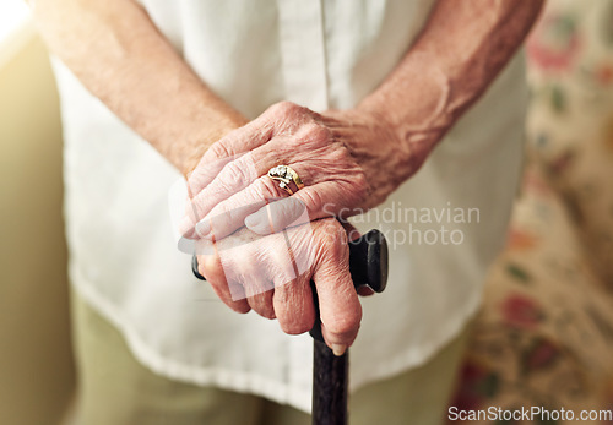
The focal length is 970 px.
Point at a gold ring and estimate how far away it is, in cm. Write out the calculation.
Position in the image: (286, 178)
Edges: (271, 168), (302, 188)
Span in pixels = √((302 - 271)² + (188 - 168)²) = 37 px
Actual span ≈ 2.1 cm
Depth = focal length · actual span / span in pixels = 970 · 2.1 / 37 = 55.1 cm
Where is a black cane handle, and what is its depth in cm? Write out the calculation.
Position in the image: (358, 268)
Edges: (199, 278), (385, 261)
Span in pixels = √((385 - 199)² + (278 - 261)²) = 187 px
Actual span ≈ 10.5 cm
Depth = focal length · actual span / span in pixels = 970 · 10.5 / 187 = 54.5 cm
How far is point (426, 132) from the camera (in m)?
0.718
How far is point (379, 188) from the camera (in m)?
0.664
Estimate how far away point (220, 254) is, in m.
0.526
